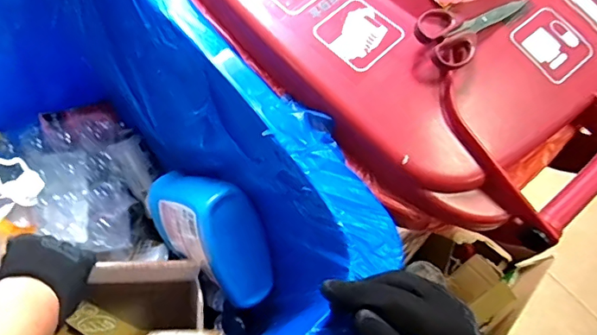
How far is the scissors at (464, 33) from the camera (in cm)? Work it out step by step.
Edges: (415, 22), (522, 11)
Actual size across the view ≈ 11.0 cm
Apparent size = √((522 - 415)² + (22 - 11)²) = 108 px
Focal length ≈ 490 px
Distance = focal length × actual size / apparent size = 490 × 11.0 / 108 = 49.9 cm
